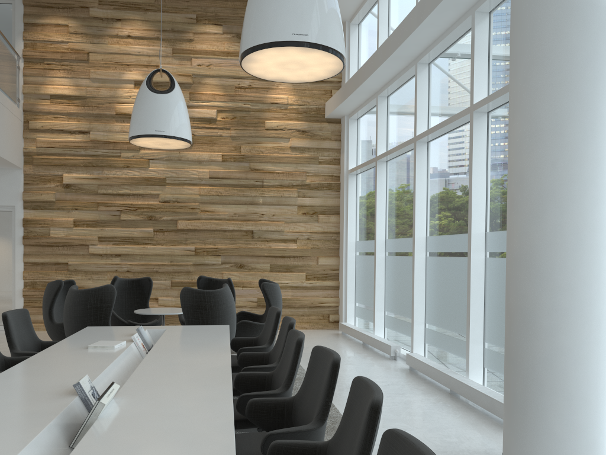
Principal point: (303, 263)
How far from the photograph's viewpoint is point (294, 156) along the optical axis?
34.6ft

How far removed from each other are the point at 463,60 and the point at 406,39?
0.82 m

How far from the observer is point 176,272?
1036 centimetres

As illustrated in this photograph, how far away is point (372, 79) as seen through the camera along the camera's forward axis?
8.27 m

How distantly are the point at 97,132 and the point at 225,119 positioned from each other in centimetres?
246

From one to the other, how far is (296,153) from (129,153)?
10.7 ft

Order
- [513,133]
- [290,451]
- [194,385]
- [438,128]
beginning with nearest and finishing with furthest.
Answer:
[290,451] → [194,385] → [513,133] → [438,128]

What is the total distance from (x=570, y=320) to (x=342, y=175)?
759cm

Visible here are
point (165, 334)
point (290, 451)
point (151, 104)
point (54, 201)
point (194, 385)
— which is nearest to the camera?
point (290, 451)

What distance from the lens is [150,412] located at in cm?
262

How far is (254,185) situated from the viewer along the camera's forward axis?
414 inches

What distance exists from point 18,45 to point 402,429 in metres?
9.97

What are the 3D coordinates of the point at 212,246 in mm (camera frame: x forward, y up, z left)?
(10420, 340, 1792)

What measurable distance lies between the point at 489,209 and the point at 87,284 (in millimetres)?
7692

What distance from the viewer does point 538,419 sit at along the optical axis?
3.43 m

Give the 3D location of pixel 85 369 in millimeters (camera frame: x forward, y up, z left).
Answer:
(3572, -717, 1480)

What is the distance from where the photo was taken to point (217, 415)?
259 centimetres

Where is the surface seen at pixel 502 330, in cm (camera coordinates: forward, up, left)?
(546, -70, -208)

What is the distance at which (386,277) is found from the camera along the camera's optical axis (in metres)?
8.87

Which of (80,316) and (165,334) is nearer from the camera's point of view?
(165,334)

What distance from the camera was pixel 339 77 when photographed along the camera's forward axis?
418 inches

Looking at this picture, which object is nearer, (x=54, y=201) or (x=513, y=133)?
(x=513, y=133)
